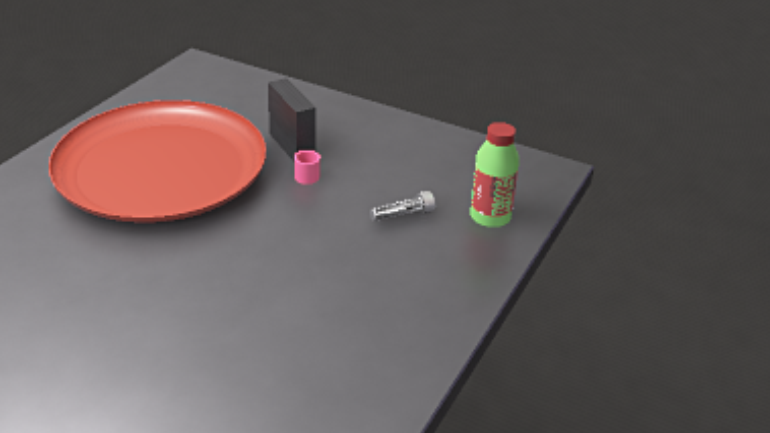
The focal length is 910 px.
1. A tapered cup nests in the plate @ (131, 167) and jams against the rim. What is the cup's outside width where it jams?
26.4 centimetres
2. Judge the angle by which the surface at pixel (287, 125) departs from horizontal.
90 degrees
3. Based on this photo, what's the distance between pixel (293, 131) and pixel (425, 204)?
19.6 centimetres
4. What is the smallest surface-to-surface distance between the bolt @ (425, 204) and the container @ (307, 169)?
9.9 centimetres
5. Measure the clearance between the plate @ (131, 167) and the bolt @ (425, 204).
14.5 centimetres
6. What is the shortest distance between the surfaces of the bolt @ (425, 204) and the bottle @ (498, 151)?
4.2 centimetres
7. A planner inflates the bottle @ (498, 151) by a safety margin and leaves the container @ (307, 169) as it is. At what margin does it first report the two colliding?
19.0 centimetres
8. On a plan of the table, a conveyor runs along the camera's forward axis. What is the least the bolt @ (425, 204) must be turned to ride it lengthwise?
63 degrees
